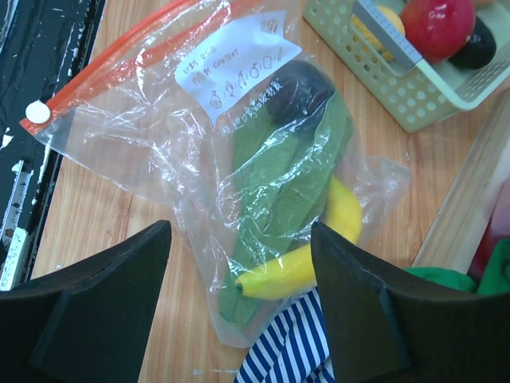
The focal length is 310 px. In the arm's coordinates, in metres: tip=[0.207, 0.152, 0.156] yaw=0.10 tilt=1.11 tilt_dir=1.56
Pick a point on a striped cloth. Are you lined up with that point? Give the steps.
Striped cloth: pixel (291, 353)
Spot straight below the gripper: (218, 242)
Offset right in the image ≈ 0.064 m
Offset up in the image ≈ -0.086 m
Image right, in the arm's axes = (cos(yaw), sin(yaw)) = (cos(0.10), sin(0.10)) = (0.995, 0.100)
Image up, in the arm's axes = (-sin(yaw), cos(yaw)) = (-0.100, 0.995)
Move = offset right × image right + offset up × image up = 0.064 × (0.995, 0.100) + (-0.086) × (-0.100, 0.995) = (0.072, -0.079) m
Target = tip + move = (0.207, 0.152) + (0.072, -0.079) = (0.279, 0.073) m
Distance to move = √(0.072² + (-0.079)²) = 0.107 m
Lined up (within 0.02 m)? 0.107 ≥ 0.02, so no
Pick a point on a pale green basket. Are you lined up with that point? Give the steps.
Pale green basket: pixel (424, 95)
Spot straight below the gripper: (218, 242)
Offset right in the image ≈ 0.196 m
Offset up in the image ≈ 0.145 m
Image right, in the arm's axes = (cos(yaw), sin(yaw)) = (cos(0.10), sin(0.10)) = (0.995, 0.100)
Image up, in the arm's axes = (-sin(yaw), cos(yaw)) = (-0.100, 0.995)
Move = offset right × image right + offset up × image up = 0.196 × (0.995, 0.100) + 0.145 × (-0.100, 0.995) = (0.181, 0.164) m
Target = tip + move = (0.207, 0.152) + (0.181, 0.164) = (0.388, 0.316) m
Distance to move = √(0.181² + 0.164²) = 0.244 m
Lined up (within 0.02 m)? 0.244 ≥ 0.02, so no
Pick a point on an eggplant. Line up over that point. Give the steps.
Eggplant: pixel (476, 53)
Spot straight below the gripper: (218, 242)
Offset right in the image ≈ 0.301 m
Offset up in the image ≈ 0.226 m
Image right, in the arm's axes = (cos(yaw), sin(yaw)) = (cos(0.10), sin(0.10)) = (0.995, 0.100)
Image up, in the arm's axes = (-sin(yaw), cos(yaw)) = (-0.100, 0.995)
Move = offset right × image right + offset up × image up = 0.301 × (0.995, 0.100) + 0.226 × (-0.100, 0.995) = (0.277, 0.255) m
Target = tip + move = (0.207, 0.152) + (0.277, 0.255) = (0.484, 0.407) m
Distance to move = √(0.277² + 0.255²) = 0.377 m
Lined up before moving (within 0.02 m)? 0.377 ≥ 0.02, so no
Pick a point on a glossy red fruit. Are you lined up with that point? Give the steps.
Glossy red fruit: pixel (440, 25)
Spot straight below the gripper: (218, 242)
Offset right in the image ≈ 0.220 m
Offset up in the image ≈ 0.223 m
Image right, in the arm's axes = (cos(yaw), sin(yaw)) = (cos(0.10), sin(0.10)) = (0.995, 0.100)
Image up, in the arm's axes = (-sin(yaw), cos(yaw)) = (-0.100, 0.995)
Move = offset right × image right + offset up × image up = 0.220 × (0.995, 0.100) + 0.223 × (-0.100, 0.995) = (0.197, 0.244) m
Target = tip + move = (0.207, 0.152) + (0.197, 0.244) = (0.404, 0.396) m
Distance to move = √(0.197² + 0.244²) = 0.314 m
Lined up (within 0.02 m)? 0.314 ≥ 0.02, so no
